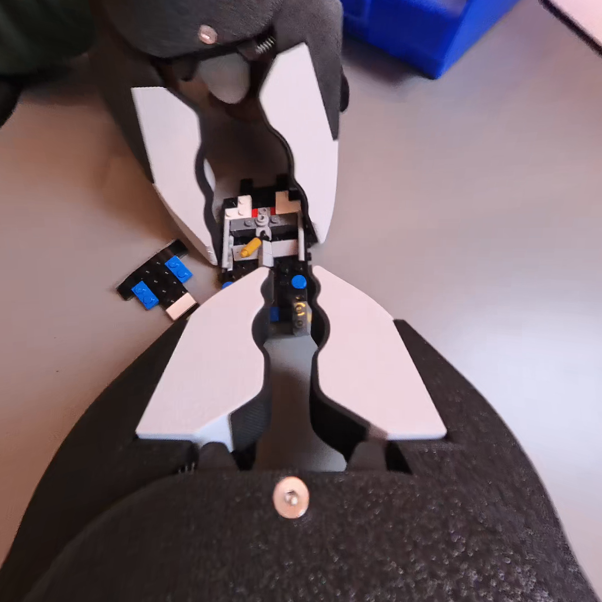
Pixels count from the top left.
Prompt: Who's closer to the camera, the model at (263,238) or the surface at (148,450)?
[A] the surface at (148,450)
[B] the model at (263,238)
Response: A

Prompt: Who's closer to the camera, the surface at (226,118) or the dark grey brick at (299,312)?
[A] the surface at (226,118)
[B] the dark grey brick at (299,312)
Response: B

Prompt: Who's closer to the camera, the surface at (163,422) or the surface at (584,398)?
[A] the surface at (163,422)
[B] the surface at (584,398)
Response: A

